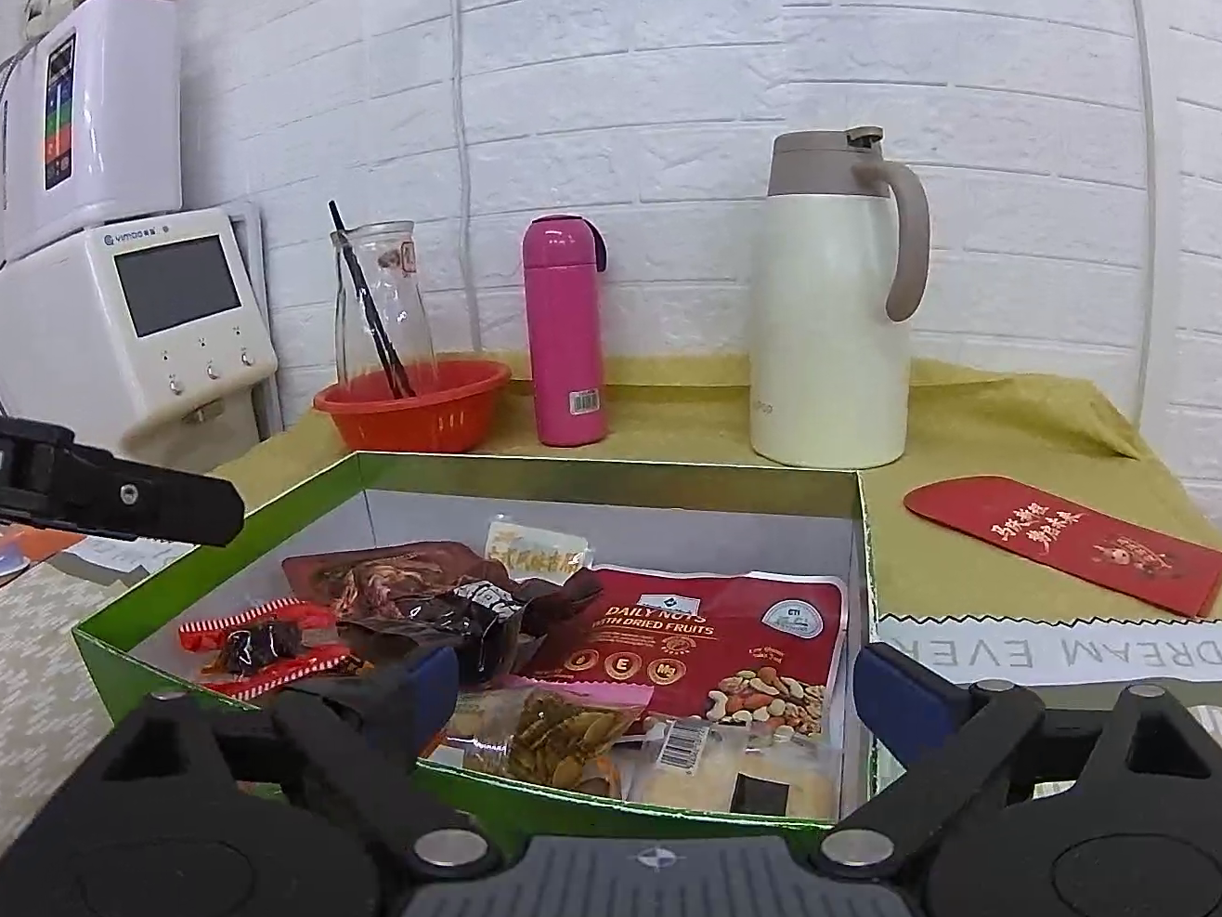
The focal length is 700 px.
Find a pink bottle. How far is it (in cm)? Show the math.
Position in the image: (565, 329)
Edges: (526, 330), (601, 330)
Size in pixels = 601 - 526 = 75 px
Real size ~ 6.4 cm
Distance = focal length * real size / size in pixels = 700 * 6.4 / 75 = 59.7 cm
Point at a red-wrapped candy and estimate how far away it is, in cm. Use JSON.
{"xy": [266, 646], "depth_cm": 21.9}
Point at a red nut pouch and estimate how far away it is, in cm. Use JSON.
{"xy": [729, 633], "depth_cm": 28.7}
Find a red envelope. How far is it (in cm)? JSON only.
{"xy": [1072, 544], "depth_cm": 36.4}
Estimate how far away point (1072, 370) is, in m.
0.56
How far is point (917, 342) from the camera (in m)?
0.59
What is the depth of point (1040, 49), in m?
0.46
